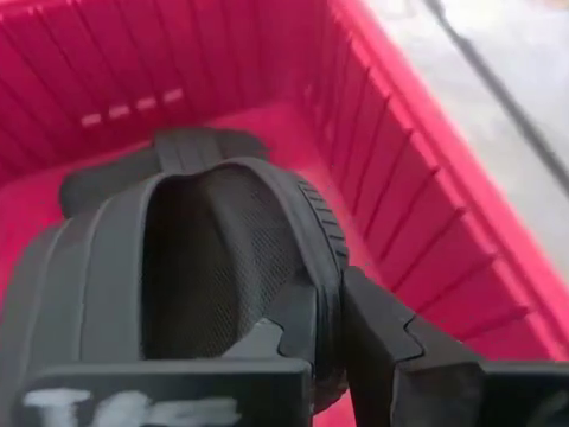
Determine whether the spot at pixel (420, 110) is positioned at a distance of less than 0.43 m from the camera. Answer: Yes
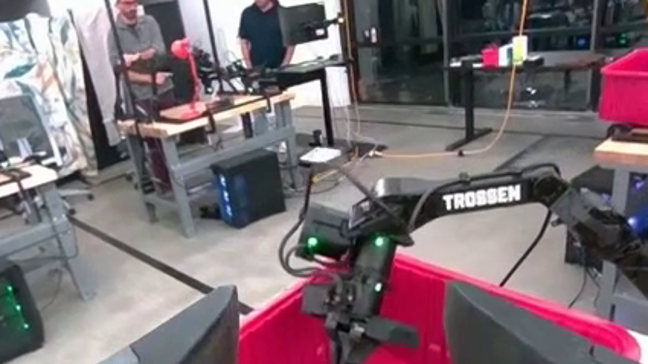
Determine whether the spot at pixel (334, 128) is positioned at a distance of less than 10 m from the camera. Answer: Yes
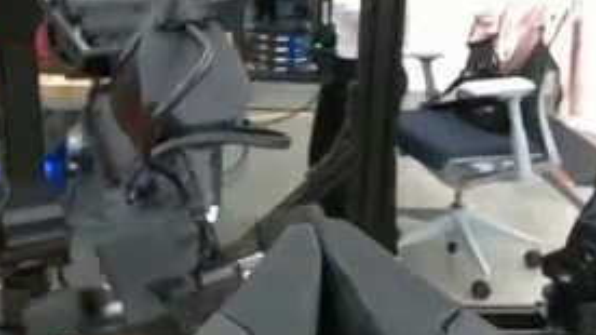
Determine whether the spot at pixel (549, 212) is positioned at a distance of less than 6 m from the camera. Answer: Yes
